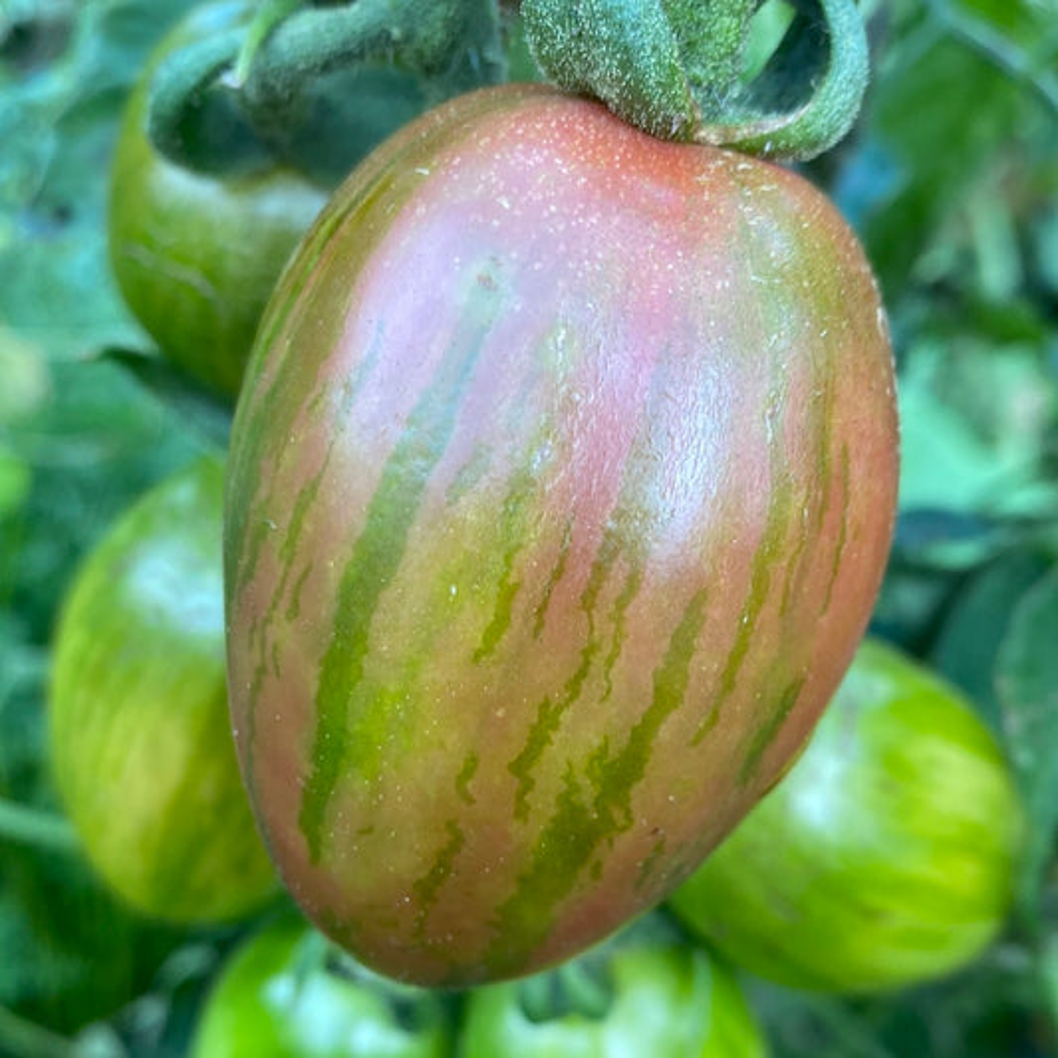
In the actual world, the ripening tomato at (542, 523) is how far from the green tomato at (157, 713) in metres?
0.065 m
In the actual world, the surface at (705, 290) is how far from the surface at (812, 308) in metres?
0.008 m
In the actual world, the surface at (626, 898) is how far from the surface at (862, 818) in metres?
0.050 m
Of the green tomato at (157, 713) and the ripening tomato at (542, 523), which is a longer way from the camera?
The green tomato
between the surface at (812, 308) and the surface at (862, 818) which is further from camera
The surface at (862, 818)
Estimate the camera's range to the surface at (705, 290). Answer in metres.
0.137 m
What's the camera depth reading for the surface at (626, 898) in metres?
0.147 m
